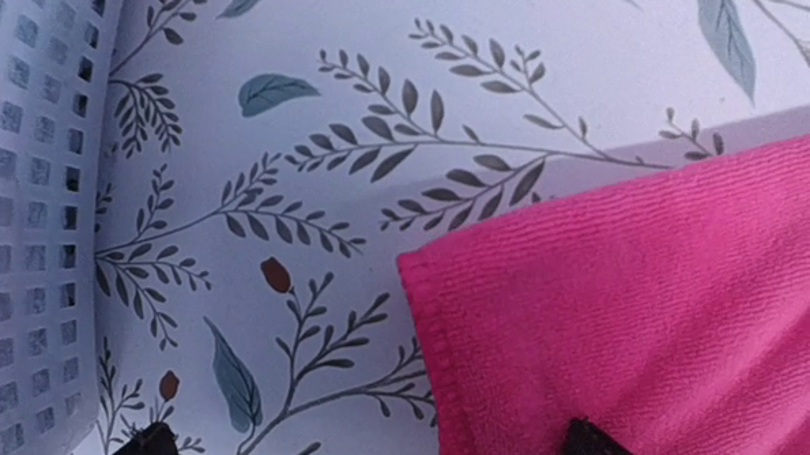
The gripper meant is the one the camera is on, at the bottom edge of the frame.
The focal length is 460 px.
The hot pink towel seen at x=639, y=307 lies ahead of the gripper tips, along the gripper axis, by 0.9cm.
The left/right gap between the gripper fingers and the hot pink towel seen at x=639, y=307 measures 5.7cm right.
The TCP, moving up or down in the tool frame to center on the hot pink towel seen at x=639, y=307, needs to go 3.2cm up.
